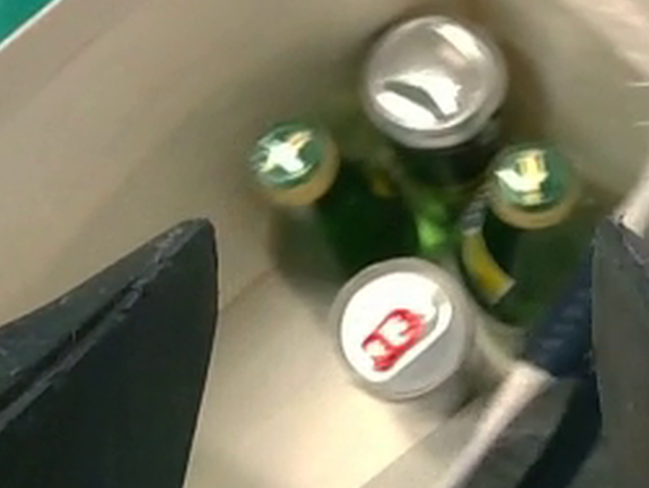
Please determine how far apart the silver beverage can at <401, 317> and the bag at <99, 128> are.
a: 129 mm
b: 272 mm
c: 1219 mm
d: 576 mm
Answer: a: 129 mm
To grasp the silver beverage can at <401, 317>, what opening width is needed?
a: 103 mm
b: 55 mm
Answer: b: 55 mm
Need depth of the smaller green bottle at <343, 214> from the camera.
a: 226 mm
b: 389 mm
Answer: b: 389 mm
